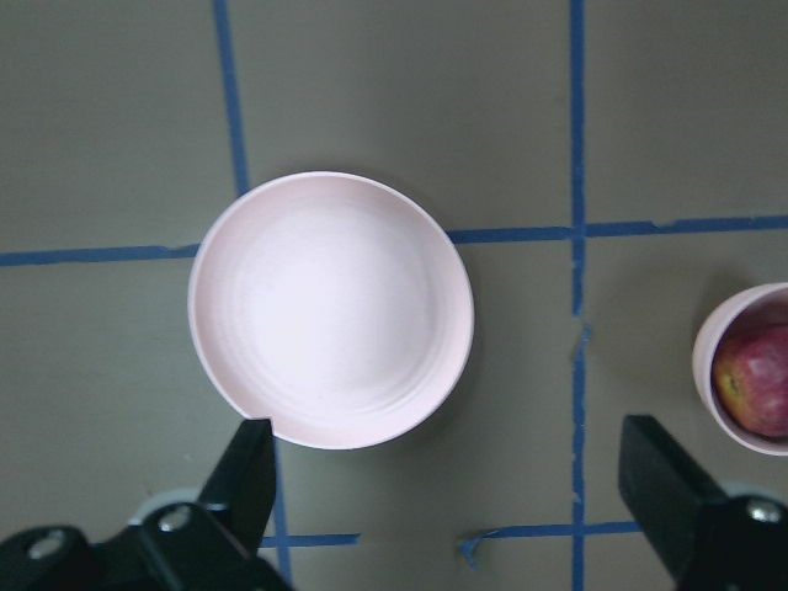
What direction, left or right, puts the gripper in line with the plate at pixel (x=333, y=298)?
left
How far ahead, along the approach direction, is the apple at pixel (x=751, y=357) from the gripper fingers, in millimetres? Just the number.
224
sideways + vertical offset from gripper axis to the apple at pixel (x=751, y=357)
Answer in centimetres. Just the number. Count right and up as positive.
(21.6, -5.0)
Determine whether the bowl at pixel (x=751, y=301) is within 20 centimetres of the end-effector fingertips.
no
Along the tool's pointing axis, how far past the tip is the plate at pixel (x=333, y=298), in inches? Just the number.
10.3
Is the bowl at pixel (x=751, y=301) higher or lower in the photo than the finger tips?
higher
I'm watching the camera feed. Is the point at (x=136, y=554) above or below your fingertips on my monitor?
below
